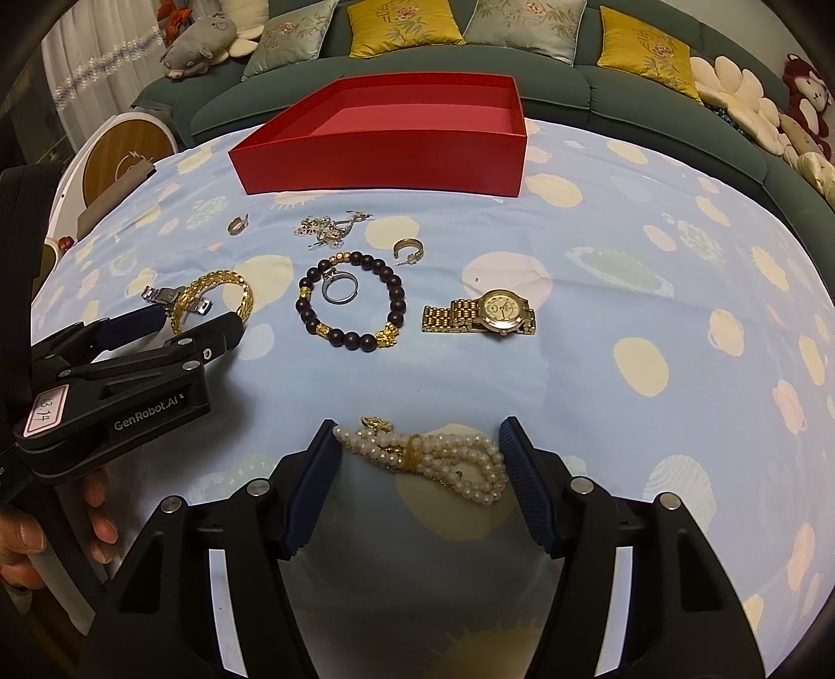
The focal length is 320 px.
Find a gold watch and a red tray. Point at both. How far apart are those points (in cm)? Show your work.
Gold watch: at (500, 312), depth ≈ 14.2 cm
Red tray: at (392, 130), depth ≈ 18.1 cm
Difference in the image plane ≈ 13.7 cm
Depth difference = 18.1 − 14.2 = 3.9 cm
Total distance = √(difference in the image plane² + depth difference²) = √(13.7² + 3.9²) = 14.2 cm
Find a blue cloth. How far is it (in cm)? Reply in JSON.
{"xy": [674, 366], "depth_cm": 12.8}
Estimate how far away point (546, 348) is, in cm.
14.1
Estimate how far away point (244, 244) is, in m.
0.206
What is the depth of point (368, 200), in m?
0.216
